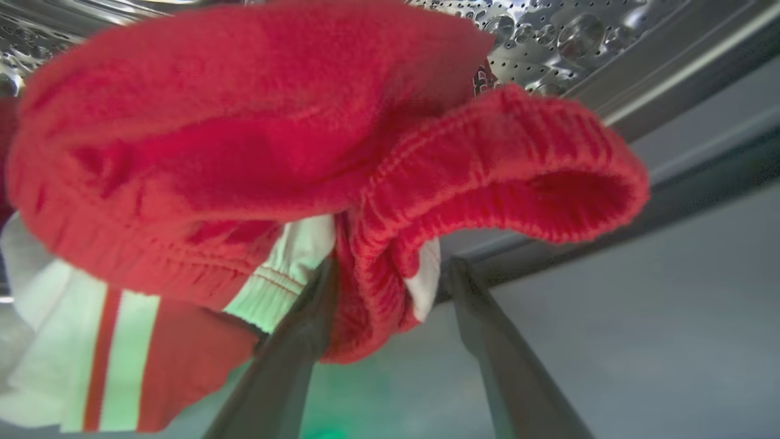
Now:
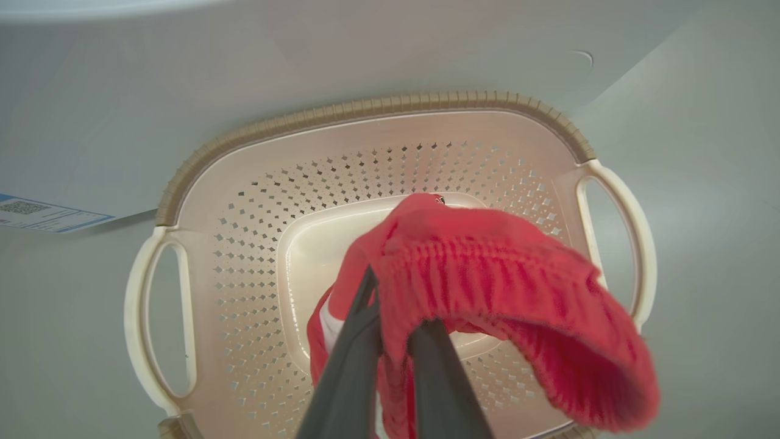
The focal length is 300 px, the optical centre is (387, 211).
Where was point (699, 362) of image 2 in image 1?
out of view
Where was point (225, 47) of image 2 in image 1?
out of view
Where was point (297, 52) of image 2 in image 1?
out of view
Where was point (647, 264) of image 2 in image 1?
out of view
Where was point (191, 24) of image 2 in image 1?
out of view
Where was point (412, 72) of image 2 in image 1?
out of view
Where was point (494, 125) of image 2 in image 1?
out of view
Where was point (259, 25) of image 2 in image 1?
out of view
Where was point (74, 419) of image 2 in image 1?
out of view
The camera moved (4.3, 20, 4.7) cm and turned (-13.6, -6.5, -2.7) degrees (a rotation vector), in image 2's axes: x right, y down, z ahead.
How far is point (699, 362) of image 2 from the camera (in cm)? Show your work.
Match in image 1: out of view, so can't triangulate
Estimated depth ≈ 26.5 cm
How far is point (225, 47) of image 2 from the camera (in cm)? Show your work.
Match in image 1: out of view, so can't triangulate
Estimated depth ≈ 12.4 cm
